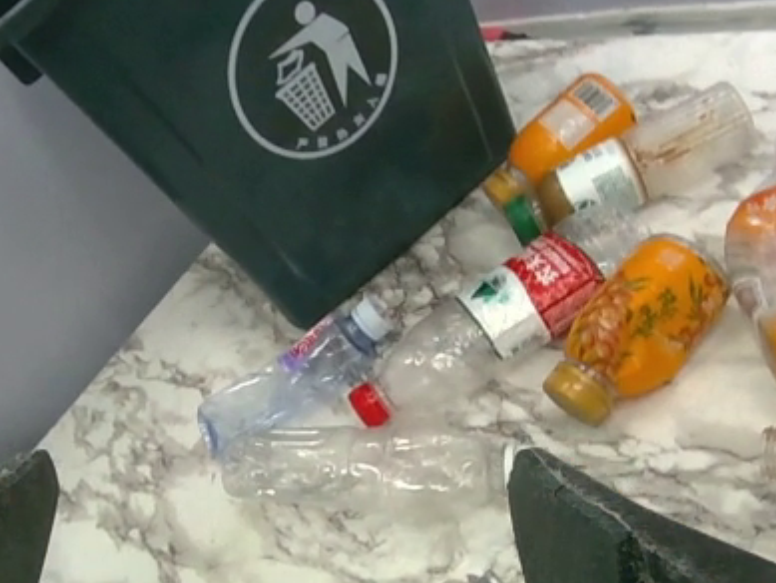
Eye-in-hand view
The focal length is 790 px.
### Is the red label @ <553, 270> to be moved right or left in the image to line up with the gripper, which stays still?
left

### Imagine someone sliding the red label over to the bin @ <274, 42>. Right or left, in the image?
left

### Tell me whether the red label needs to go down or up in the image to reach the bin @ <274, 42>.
up

